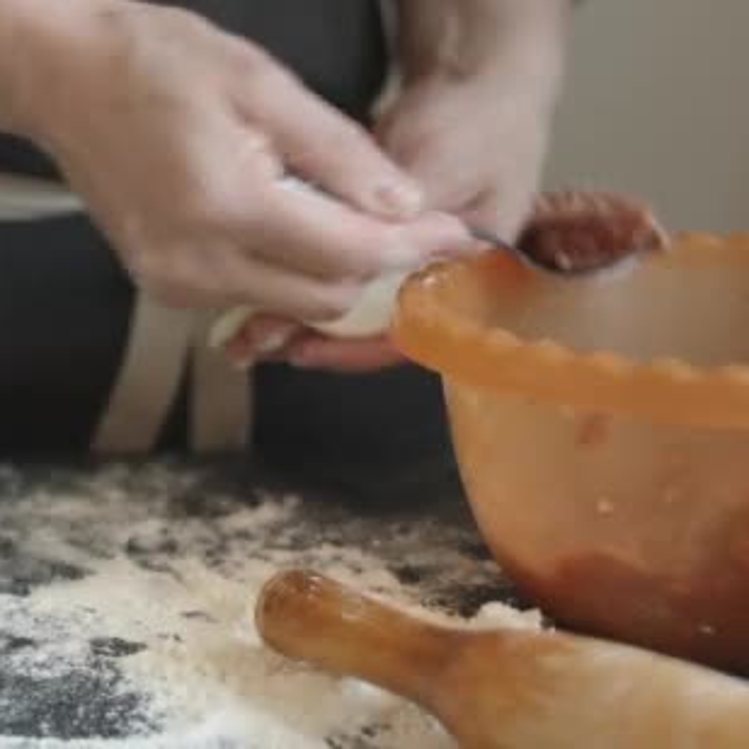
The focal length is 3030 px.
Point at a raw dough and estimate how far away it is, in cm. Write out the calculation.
Position in the image: (347, 323)
Opposite edges: (209, 333), (398, 296)
Size in the image = √((398 − 209)² + (333 − 296)²) = 193 px
True size ≈ 7.0 cm
Distance = focal length × true size / size in the image = 3030 × 7.0 / 193 = 109.9 cm
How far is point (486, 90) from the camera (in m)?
1.177
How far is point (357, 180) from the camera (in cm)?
100.4
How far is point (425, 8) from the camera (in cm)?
125.2
